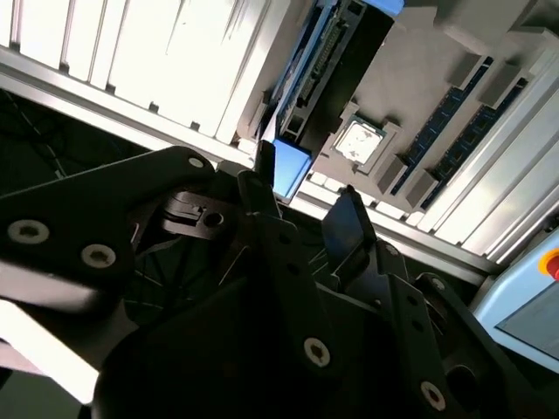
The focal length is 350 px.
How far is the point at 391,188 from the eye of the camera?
0.323m

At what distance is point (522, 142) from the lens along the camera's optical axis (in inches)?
13.18

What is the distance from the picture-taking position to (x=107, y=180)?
8.3 centimetres

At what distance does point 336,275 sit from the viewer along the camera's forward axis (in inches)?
4.87

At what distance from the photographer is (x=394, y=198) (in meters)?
0.355

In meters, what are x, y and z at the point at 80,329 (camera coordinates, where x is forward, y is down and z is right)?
(0.063, 0.023, -0.037)

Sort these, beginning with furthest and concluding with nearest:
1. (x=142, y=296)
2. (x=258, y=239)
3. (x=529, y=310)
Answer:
(x=142, y=296)
(x=529, y=310)
(x=258, y=239)

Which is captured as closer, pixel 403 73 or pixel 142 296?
pixel 403 73

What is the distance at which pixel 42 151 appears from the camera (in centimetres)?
118.7

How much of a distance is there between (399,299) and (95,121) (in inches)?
12.55

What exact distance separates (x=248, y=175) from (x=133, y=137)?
249 mm

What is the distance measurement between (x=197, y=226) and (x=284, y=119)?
8.6 centimetres

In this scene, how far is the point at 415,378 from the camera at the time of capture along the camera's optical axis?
6.9cm

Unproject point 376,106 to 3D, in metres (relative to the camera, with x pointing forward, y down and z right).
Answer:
(0.308, -0.091, 0.088)

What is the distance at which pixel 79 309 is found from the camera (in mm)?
63

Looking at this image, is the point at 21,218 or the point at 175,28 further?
the point at 175,28

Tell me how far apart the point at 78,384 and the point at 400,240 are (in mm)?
375

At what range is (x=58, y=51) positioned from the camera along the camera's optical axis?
0.288m

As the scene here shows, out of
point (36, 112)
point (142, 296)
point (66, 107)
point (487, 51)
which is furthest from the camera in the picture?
point (142, 296)

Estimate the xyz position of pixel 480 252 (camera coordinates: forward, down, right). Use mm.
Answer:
(402, 53, 237)

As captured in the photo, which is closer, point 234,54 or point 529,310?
point 234,54

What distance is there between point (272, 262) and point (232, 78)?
0.258 metres

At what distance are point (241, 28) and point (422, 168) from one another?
21.2cm
